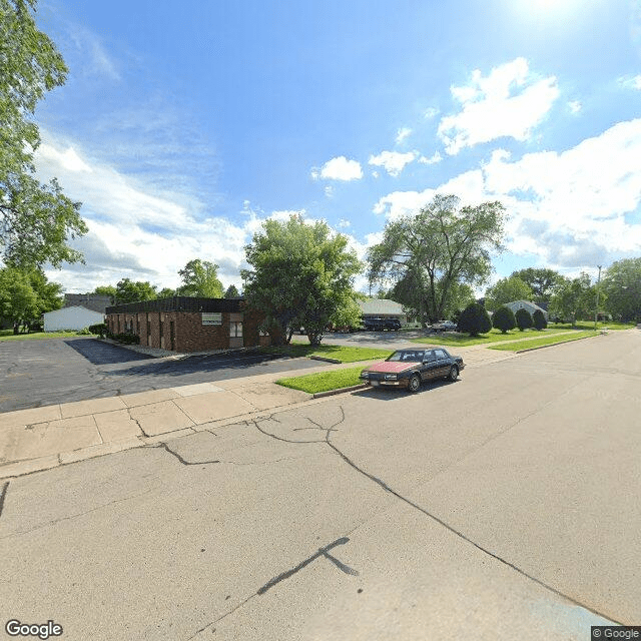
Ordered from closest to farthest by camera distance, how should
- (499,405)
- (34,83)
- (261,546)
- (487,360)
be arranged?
1. (261,546)
2. (499,405)
3. (34,83)
4. (487,360)

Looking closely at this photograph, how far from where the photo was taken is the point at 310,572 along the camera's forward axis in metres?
3.20

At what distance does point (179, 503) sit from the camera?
4.48 meters

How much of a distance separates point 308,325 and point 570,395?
1462 centimetres

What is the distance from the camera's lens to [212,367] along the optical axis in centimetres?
1631

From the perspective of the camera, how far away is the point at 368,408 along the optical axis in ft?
29.9

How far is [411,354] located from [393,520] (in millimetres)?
8609

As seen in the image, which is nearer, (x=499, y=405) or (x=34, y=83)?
(x=499, y=405)

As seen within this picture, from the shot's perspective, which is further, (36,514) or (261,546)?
(36,514)

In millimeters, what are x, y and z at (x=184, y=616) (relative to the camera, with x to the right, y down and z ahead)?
(-1135, 2476, 2740)

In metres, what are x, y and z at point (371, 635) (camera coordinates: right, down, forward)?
(0.39, 2.43, 2.53)

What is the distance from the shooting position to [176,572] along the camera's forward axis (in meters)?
3.23

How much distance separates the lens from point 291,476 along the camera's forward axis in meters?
5.19

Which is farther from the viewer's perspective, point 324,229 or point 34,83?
point 324,229

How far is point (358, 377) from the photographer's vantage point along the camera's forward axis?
1252cm

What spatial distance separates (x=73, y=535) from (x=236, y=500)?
1.88 m

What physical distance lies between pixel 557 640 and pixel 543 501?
222 centimetres

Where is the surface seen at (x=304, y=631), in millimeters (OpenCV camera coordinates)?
(-122, 2435, 2564)

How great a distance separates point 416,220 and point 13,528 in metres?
48.7

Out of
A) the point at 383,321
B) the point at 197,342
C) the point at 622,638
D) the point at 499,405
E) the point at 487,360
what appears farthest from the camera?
the point at 383,321

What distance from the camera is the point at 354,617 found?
269cm

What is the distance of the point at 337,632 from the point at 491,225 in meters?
48.8

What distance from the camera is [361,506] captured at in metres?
4.32
